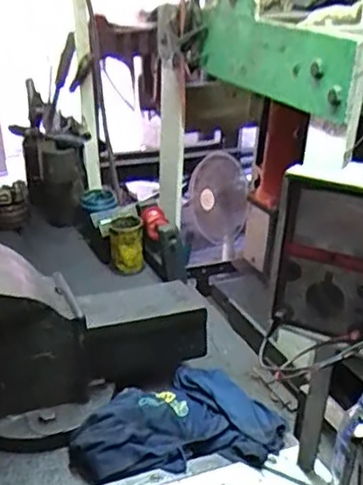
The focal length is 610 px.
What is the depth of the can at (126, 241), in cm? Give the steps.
Opposite edges: (125, 215), (127, 275)
True size ≈ 13.4 cm
Apparent size = √((127 − 125)² + (275 − 215)²) = 60 px
Distance from the camera = focal length × true size ÷ apparent size = 610 × 13.4 ÷ 60 = 136.2 cm
